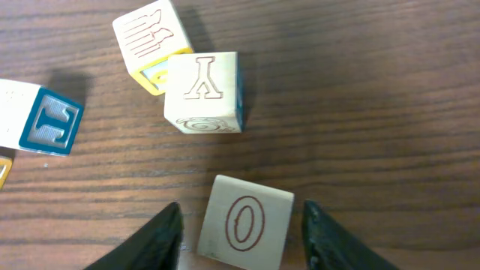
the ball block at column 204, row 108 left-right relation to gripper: left
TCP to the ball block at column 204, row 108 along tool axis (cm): 2.4
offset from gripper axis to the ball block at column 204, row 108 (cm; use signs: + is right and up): (-1.4, 3.9)
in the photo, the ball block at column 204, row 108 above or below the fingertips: above
